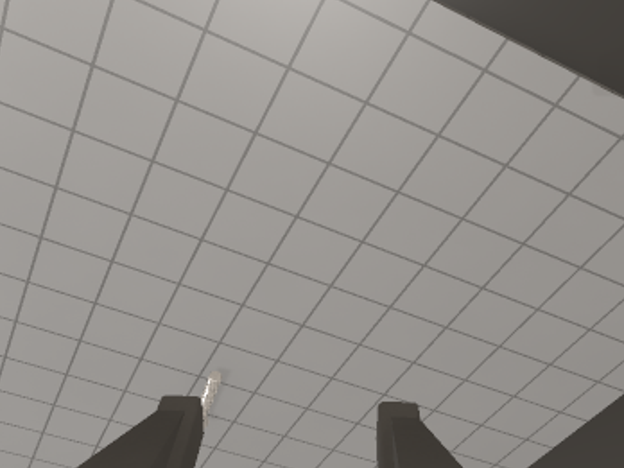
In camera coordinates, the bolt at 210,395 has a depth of 33.7 cm.
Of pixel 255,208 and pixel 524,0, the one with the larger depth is pixel 255,208.
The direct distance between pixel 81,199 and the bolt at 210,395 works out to 11.7 cm.
